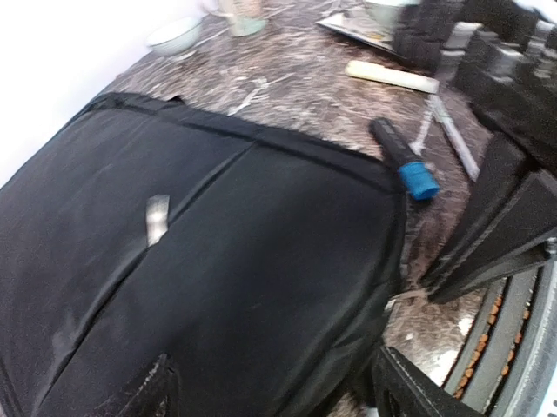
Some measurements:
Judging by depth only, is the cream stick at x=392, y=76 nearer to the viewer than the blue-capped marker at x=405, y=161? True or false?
false

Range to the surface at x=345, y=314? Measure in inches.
Around 4.4 in.

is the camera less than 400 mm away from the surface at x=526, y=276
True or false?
true

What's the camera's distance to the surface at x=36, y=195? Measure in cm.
The depth is 21.9 cm.

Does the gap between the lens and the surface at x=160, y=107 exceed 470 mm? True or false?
false

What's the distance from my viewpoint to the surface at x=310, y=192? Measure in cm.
Maybe 15.0 cm.

